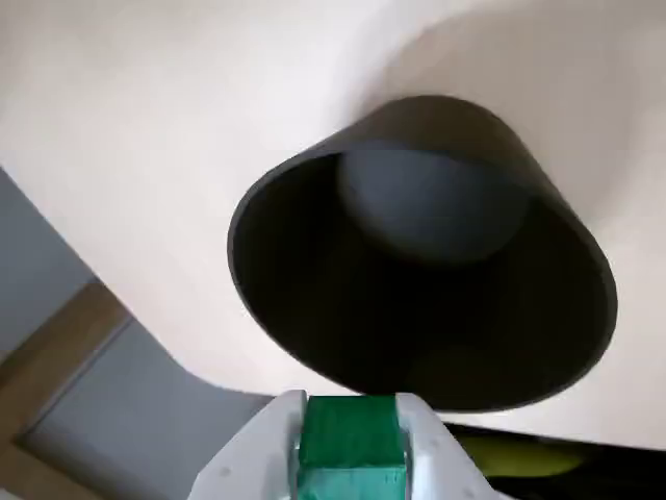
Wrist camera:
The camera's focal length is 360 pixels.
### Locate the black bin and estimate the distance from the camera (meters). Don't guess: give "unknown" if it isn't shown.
x=421, y=261, 0.236 meters

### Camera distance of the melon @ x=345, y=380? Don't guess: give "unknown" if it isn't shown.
unknown

